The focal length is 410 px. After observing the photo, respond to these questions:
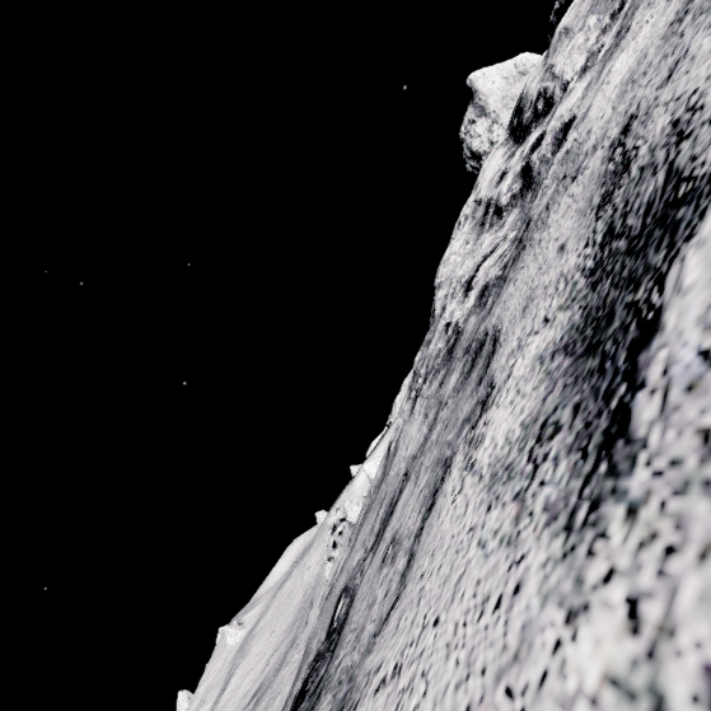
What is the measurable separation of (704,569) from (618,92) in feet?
9.98

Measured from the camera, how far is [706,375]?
62cm

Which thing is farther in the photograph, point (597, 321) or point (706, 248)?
point (597, 321)

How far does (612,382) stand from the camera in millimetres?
892

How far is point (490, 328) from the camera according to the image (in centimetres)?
288

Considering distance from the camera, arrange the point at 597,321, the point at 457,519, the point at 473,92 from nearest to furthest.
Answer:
the point at 597,321 < the point at 457,519 < the point at 473,92

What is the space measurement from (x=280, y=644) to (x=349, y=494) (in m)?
16.5

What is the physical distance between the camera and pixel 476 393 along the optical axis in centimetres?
220

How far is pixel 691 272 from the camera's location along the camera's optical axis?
2.54 feet

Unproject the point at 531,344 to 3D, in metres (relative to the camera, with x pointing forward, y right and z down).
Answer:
(1.67, 0.71, -0.05)

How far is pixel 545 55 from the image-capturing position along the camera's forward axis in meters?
7.67

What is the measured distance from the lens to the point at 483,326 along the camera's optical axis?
3.18 m

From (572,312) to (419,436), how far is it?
8.99 feet

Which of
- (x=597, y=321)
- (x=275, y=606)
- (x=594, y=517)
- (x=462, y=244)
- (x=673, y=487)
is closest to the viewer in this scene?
(x=673, y=487)

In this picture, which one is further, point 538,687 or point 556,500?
point 556,500

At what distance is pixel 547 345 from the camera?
1503mm

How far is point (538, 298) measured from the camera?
1871 mm

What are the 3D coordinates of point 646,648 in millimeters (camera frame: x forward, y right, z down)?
(493, 331, 331)

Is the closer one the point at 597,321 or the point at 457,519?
the point at 597,321

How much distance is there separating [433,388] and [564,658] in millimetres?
4001

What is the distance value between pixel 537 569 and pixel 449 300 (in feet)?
18.9

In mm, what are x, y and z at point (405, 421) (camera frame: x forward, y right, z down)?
(5665, 681, 890)

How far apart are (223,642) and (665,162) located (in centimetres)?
8748
